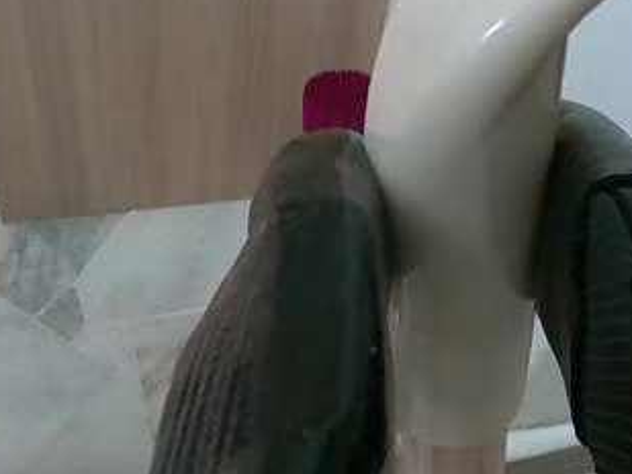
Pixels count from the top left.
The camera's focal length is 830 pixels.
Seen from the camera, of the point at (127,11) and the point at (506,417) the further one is the point at (127,11).
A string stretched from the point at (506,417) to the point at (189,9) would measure 30 in.
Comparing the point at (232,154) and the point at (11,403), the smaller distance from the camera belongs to the point at (11,403).
